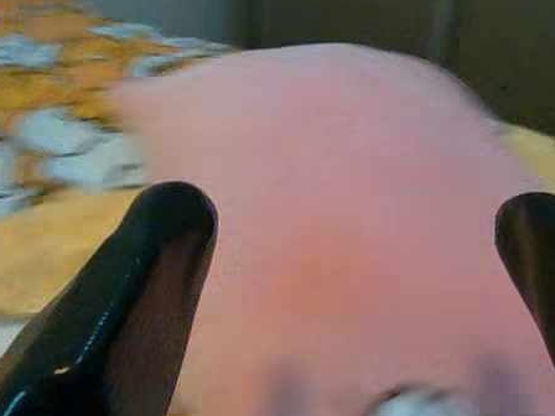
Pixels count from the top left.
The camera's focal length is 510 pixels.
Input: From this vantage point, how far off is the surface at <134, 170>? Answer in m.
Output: 0.527 m
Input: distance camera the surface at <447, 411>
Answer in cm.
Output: 18.7 cm
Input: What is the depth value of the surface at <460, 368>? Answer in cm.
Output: 19.6 cm
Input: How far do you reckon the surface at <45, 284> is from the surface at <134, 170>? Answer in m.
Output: 0.184 m
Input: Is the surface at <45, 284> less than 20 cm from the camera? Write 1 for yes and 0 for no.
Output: 0
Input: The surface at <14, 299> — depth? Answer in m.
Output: 0.356 m
